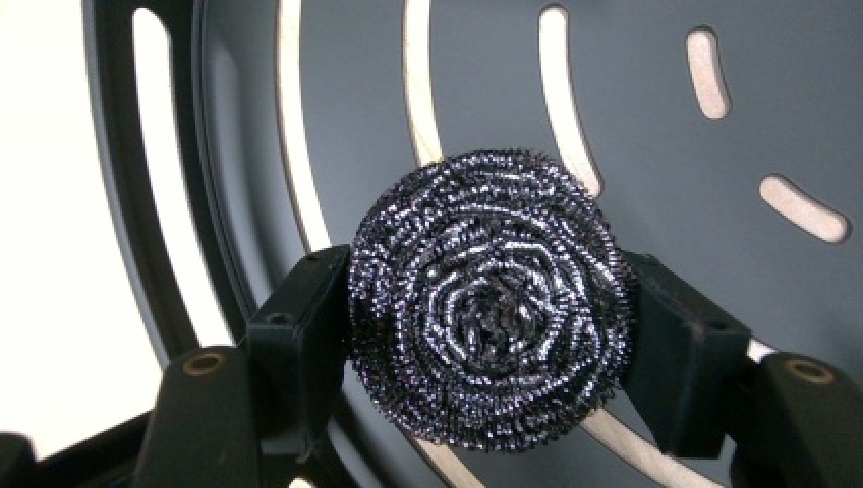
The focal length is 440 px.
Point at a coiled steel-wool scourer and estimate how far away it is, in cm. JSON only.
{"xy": [493, 279], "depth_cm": 7.0}
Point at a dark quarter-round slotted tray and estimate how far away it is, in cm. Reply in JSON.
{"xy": [334, 90], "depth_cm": 13.6}
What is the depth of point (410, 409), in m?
0.074
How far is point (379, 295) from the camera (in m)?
0.075
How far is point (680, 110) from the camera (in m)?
0.125
